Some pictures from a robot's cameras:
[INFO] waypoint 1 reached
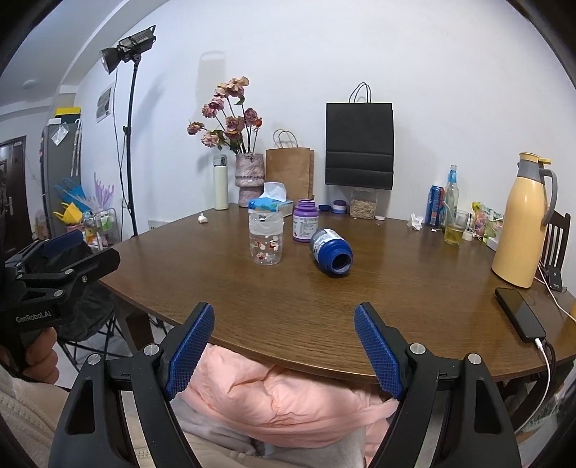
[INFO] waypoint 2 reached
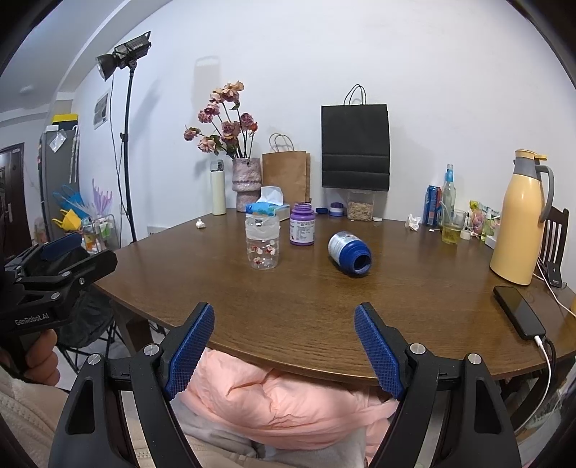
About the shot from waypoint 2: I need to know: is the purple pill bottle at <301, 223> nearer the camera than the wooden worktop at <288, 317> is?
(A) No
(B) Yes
(A) No
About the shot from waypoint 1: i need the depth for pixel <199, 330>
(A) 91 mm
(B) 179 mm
(A) 91 mm
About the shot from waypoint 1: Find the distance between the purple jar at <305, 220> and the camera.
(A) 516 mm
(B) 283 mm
(A) 516 mm
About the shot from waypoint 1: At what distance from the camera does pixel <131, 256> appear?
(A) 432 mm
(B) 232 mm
(A) 432 mm
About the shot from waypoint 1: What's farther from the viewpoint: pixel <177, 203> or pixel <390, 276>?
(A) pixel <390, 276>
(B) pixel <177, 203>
(B) pixel <177, 203>
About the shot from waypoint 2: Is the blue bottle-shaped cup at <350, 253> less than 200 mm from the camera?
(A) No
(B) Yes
(A) No
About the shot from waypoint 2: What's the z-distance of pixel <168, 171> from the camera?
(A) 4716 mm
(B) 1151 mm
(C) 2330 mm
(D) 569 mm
(B) 1151 mm
